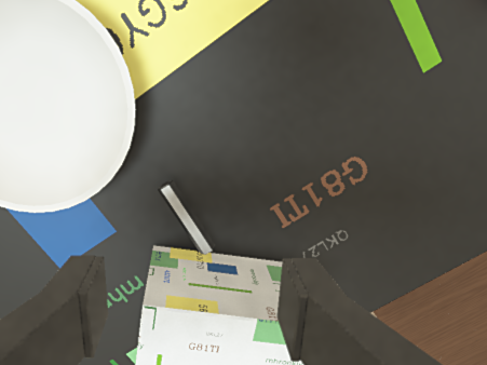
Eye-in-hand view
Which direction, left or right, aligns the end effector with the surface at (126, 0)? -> left
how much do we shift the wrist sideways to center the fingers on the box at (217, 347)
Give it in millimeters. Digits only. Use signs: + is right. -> 10
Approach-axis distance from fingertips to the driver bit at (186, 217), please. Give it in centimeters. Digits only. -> 7
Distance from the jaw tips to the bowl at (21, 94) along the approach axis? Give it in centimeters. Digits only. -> 8
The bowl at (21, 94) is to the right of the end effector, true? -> no
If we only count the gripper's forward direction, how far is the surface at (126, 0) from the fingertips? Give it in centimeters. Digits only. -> 8
